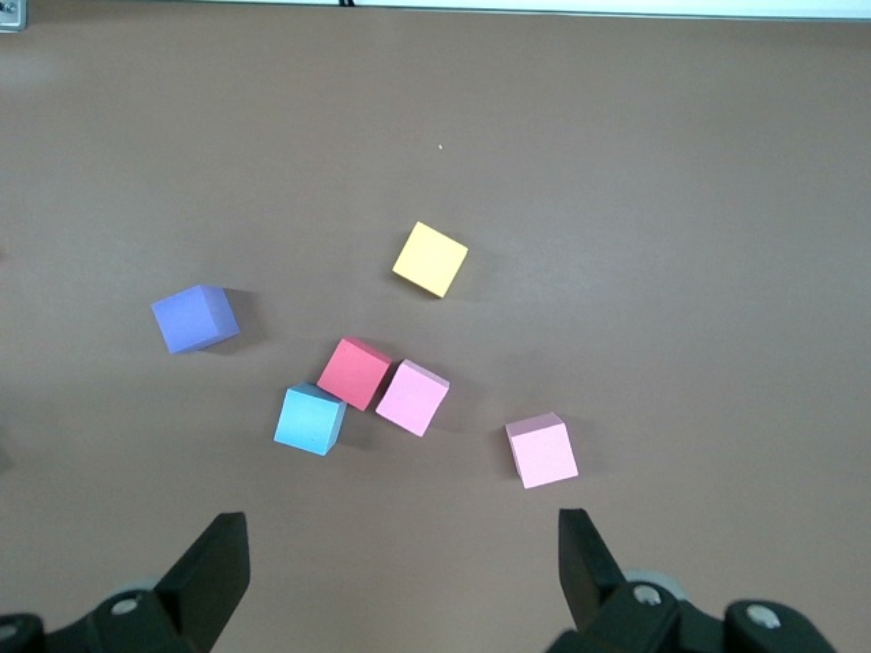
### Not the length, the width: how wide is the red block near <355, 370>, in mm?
58 mm.

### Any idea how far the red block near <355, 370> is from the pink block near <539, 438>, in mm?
214 mm.

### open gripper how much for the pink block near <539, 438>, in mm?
60 mm.

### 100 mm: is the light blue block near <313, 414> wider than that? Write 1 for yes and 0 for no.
0

